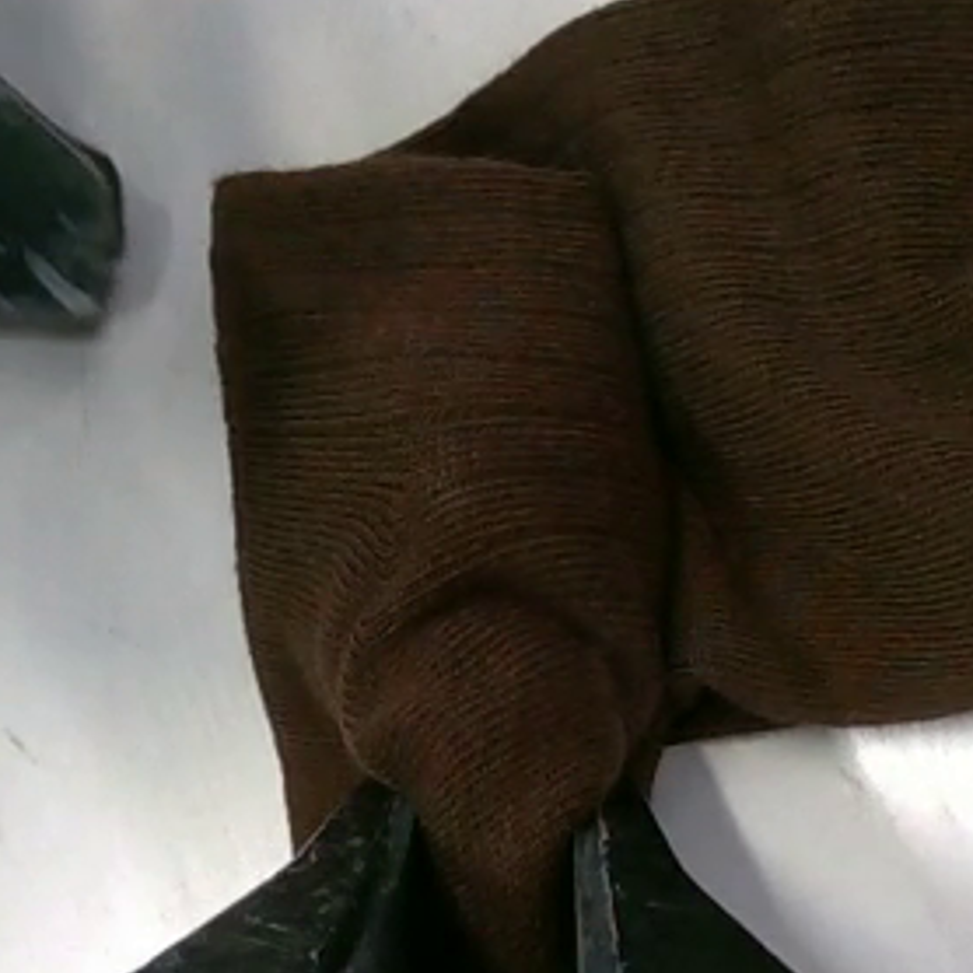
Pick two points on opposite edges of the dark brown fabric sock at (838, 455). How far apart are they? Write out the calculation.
Physical size ≈ 7.8 cm
Edge pixels: (624, 4), (958, 709)
Size in pixels = √((958 - 624)² + (709 - 4)²) = 780 px
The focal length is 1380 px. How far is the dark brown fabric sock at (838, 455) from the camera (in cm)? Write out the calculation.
Distance = focal length × physical size / size in pixels = 1380 × 7.8 / 780 = 13.8 cm
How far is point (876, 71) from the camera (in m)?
0.13
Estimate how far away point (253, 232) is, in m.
0.14
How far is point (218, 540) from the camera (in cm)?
18.6
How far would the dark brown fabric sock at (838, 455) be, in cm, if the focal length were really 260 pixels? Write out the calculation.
Distance = focal length × physical size / size in pixels = 260 × 7.8 / 780 = 2.6 cm
